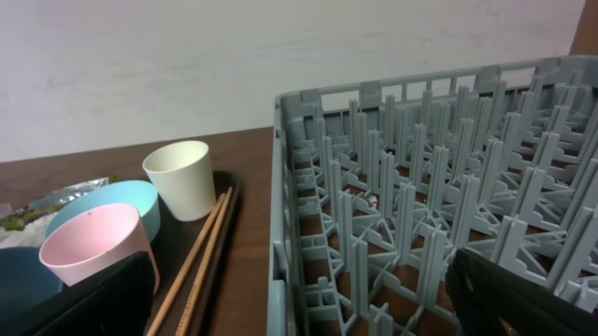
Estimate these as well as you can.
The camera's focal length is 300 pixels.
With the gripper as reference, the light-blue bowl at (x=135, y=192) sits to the left.
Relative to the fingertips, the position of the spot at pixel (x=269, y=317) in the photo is lower.
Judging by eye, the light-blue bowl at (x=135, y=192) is 0.39 meters from the camera.
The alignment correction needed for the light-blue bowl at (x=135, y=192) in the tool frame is 0.21 meters to the left and 0.12 meters down.
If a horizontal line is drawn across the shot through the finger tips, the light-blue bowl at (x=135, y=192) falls above it.
